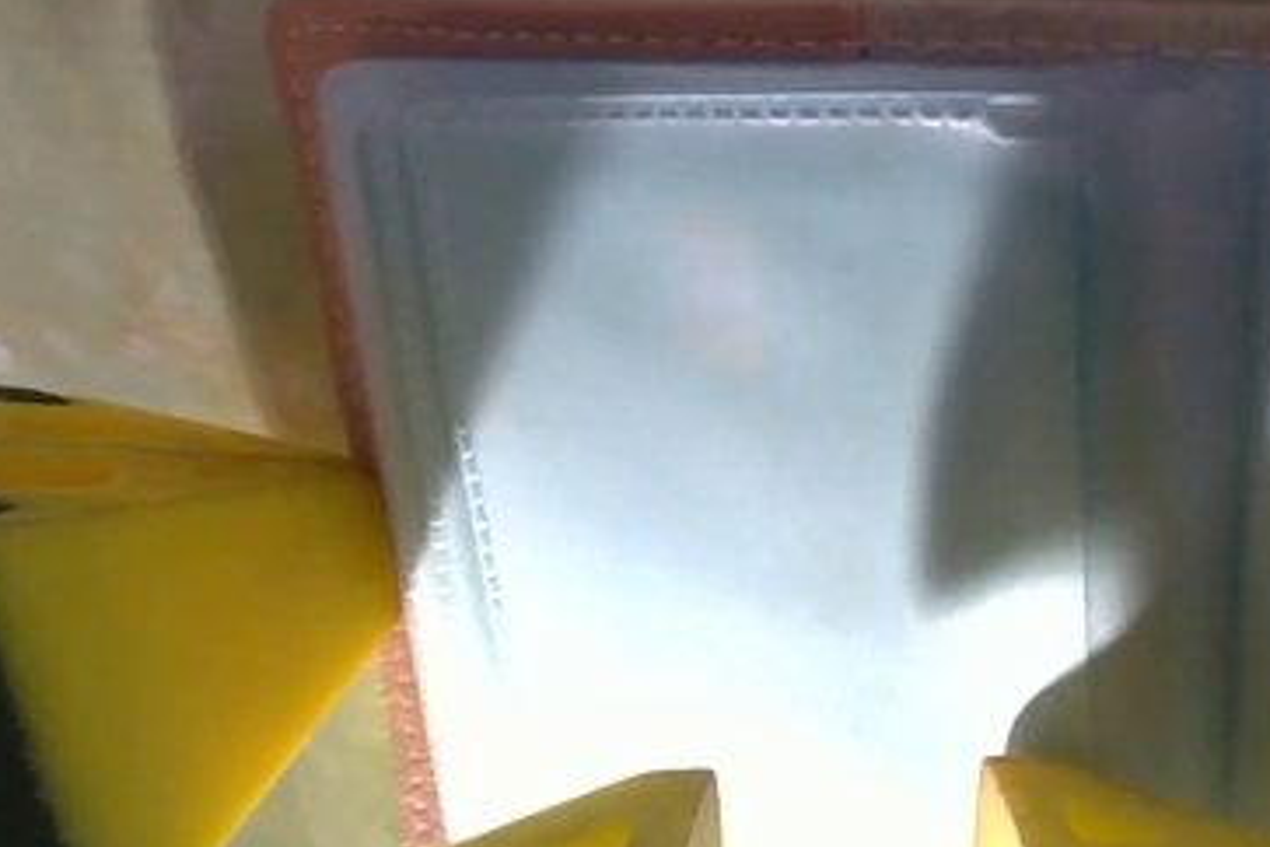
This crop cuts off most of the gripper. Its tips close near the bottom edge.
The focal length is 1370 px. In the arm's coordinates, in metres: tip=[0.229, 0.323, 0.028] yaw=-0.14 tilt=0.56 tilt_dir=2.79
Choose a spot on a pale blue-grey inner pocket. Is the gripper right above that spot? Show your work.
Pale blue-grey inner pocket: at (753, 404)
Where the gripper would land: (947, 722)
Offset right in the picture ≈ -0.015 m
Offset up in the picture ≈ 0.024 m
Picture right, in the arm's axes = (cos(yaw), sin(yaw)) = (cos(-0.14), sin(-0.14)) = (0.990, -0.140)
Picture up, in the arm's axes = (-sin(yaw), cos(yaw)) = (0.140, 0.990)
Move = offset right × picture right + offset up × picture up = -0.015 × (0.990, -0.140) + 0.024 × (0.140, 0.990) = (-0.011, 0.026) m
Goal = tip + move = (0.229, 0.323) + (-0.011, 0.026) = (0.218, 0.349) m
Distance to move = √((-0.011)² + 0.026²) = 0.028 m
Lined up (within 0.02 m)? 0.028 ≥ 0.02, so no
